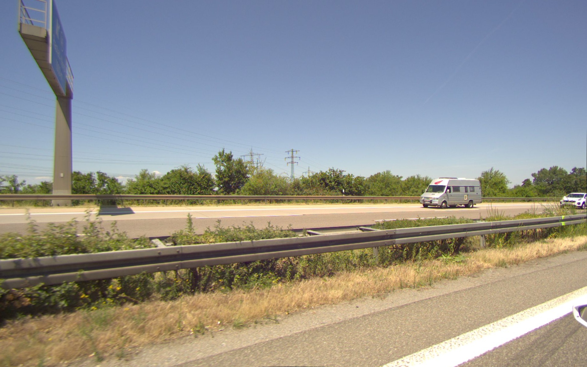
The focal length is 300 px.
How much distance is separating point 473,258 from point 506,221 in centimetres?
306

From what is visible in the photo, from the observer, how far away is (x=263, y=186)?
88.8 feet

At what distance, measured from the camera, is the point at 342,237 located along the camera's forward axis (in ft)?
17.5

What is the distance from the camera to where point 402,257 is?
623 cm

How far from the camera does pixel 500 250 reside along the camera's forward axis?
6.95 meters

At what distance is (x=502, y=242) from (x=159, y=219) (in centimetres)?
1203

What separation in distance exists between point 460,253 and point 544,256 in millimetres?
2384

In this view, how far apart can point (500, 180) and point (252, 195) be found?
1834 inches

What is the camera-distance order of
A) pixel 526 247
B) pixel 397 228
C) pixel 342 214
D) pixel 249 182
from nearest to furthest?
pixel 397 228 < pixel 526 247 < pixel 342 214 < pixel 249 182

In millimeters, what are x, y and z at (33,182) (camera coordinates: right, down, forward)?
(-20205, -218, 23204)

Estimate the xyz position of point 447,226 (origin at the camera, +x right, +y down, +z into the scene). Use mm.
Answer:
(3410, 875, 6776)

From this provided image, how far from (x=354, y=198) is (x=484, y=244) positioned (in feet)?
84.6

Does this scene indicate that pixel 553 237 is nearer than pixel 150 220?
Yes

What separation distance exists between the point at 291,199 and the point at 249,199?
4173 millimetres

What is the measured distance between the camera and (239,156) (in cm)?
2805

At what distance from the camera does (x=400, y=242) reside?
6.33m

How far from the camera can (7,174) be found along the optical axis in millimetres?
21373

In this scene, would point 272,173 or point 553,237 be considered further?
point 272,173

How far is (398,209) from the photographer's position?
21.2 m

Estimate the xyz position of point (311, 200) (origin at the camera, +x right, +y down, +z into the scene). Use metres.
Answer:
(1.47, 1.33, 28.97)

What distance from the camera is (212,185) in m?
25.5

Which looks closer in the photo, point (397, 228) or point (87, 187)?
point (397, 228)

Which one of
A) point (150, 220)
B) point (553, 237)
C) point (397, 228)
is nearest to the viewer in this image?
point (397, 228)
